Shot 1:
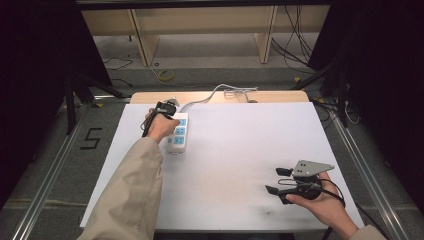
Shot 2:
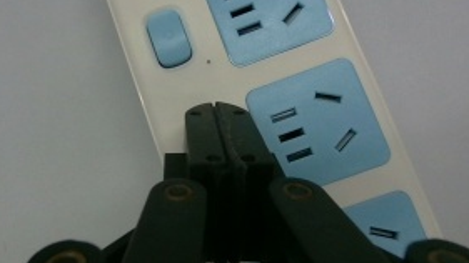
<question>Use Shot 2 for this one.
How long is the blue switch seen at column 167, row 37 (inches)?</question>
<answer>0.7 inches</answer>
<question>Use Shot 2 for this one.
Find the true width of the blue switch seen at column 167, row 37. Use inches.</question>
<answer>0.5 inches</answer>
